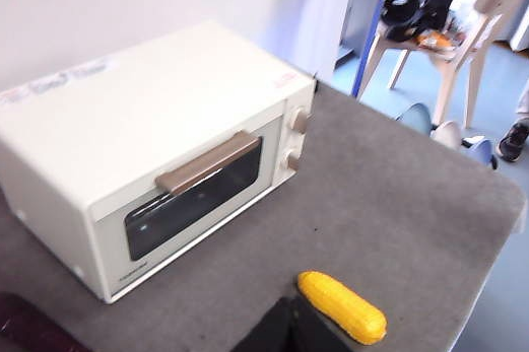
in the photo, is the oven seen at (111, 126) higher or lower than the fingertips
Higher
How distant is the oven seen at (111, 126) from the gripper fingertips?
About 438 millimetres
